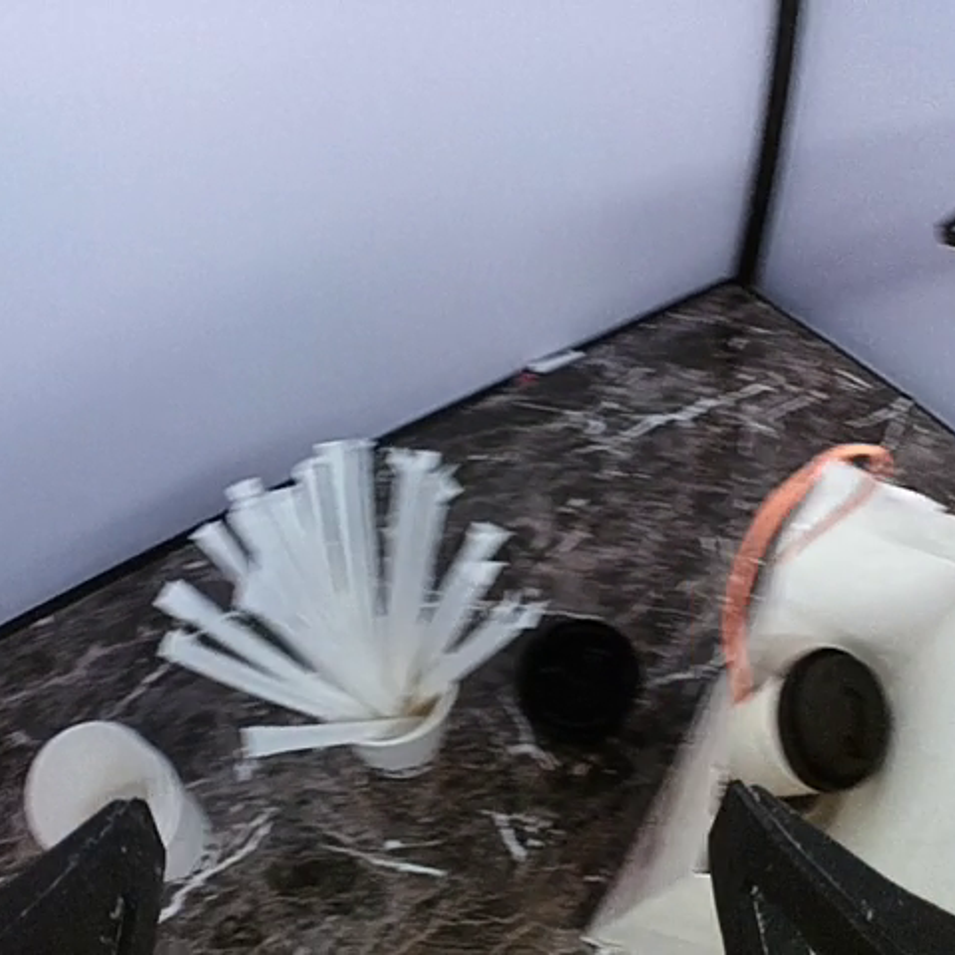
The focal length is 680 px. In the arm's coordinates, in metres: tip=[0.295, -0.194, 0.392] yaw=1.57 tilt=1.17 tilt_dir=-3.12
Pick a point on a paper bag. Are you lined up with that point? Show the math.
Paper bag: at (914, 587)
Spot straight below the gripper: below the picture
Error right in the picture ~ 0.245 m
Error up in the picture ~ 0.133 m
Picture right, in the arm's axes = (cos(yaw), sin(yaw)) = (cos(1.57), sin(1.57)) = (0.001, 1.000)
Picture up, in the arm's axes = (-sin(yaw), cos(yaw)) = (-1.000, 0.001)
Move = error right * picture right + error up * picture up = 0.245 * (0.001, 1.000) + 0.133 * (-1.000, 0.001) = (-0.133, 0.245) m
Target = tip + move = (0.295, -0.194) + (-0.133, 0.245) = (0.162, 0.051) m
Length of the move = sqrt((-0.133)**2 + 0.245**2) = 0.279 m
Lined up (within 0.02 m)? 0.279 >= 0.02, so no
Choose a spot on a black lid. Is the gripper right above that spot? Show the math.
Black lid: at (834, 715)
Spot straight below the gripper: below the picture
Error right in the picture ~ 0.213 m
Error up in the picture ~ 0.097 m
Picture right, in the arm's axes = (cos(yaw), sin(yaw)) = (cos(1.57), sin(1.57)) = (0.001, 1.000)
Picture up, in the arm's axes = (-sin(yaw), cos(yaw)) = (-1.000, 0.001)
Move = error right * picture right + error up * picture up = 0.213 * (0.001, 1.000) + 0.097 * (-1.000, 0.001) = (-0.097, 0.213) m
Target = tip + move = (0.295, -0.194) + (-0.097, 0.213) = (0.198, 0.019) m
Length of the move = sqrt((-0.097)**2 + 0.213**2) = 0.234 m
Lined up (within 0.02 m)? 0.234 >= 0.02, so no
